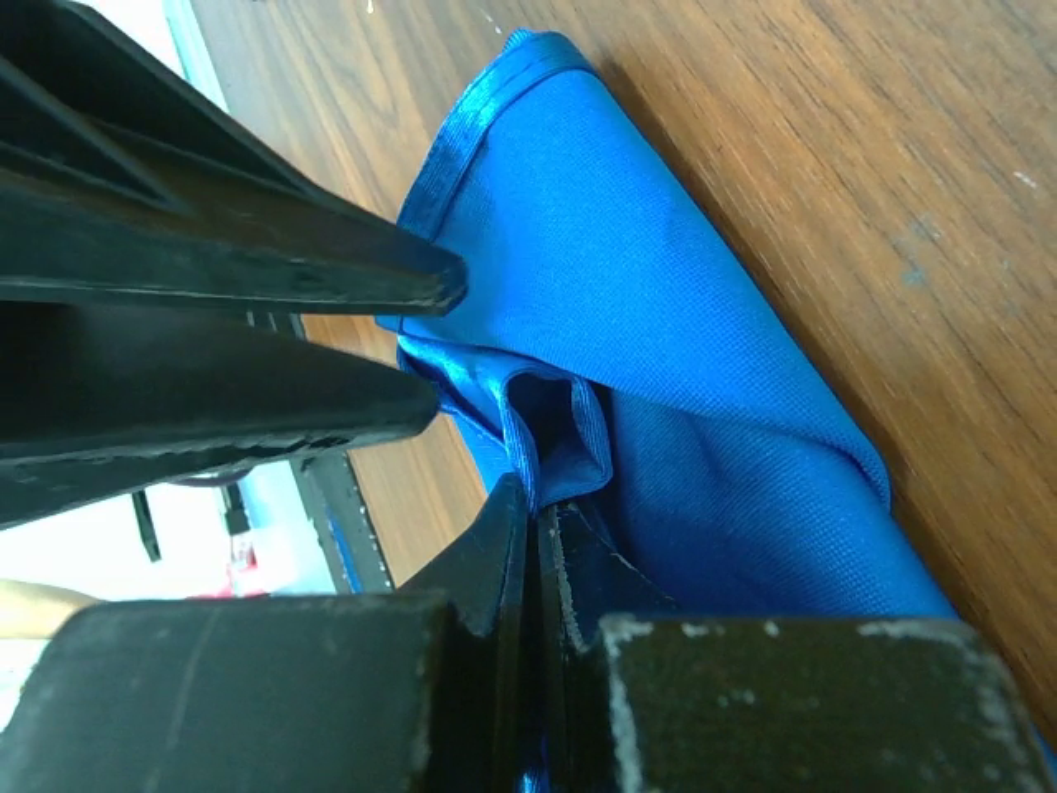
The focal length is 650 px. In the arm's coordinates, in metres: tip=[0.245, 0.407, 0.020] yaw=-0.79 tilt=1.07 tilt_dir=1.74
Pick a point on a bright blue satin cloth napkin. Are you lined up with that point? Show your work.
Bright blue satin cloth napkin: at (611, 364)
Where the gripper would land if lowered vertically: (563, 476)
Offset right in the image ≈ 0.041 m
Offset up in the image ≈ 0.040 m
Image right, in the arm's axes = (cos(yaw), sin(yaw)) = (cos(-0.79), sin(-0.79)) = (0.704, -0.710)
Image up, in the arm's axes = (-sin(yaw), cos(yaw)) = (0.710, 0.704)
Move = offset right × image right + offset up × image up = 0.041 × (0.704, -0.710) + 0.040 × (0.710, 0.704) = (0.057, -0.001) m
Target = tip + move = (0.245, 0.407) + (0.057, -0.001) = (0.302, 0.406) m
Distance to move = √(0.057² + (-0.001)²) = 0.057 m
Lined up (within 0.02 m)? 0.057 ≥ 0.02, so no
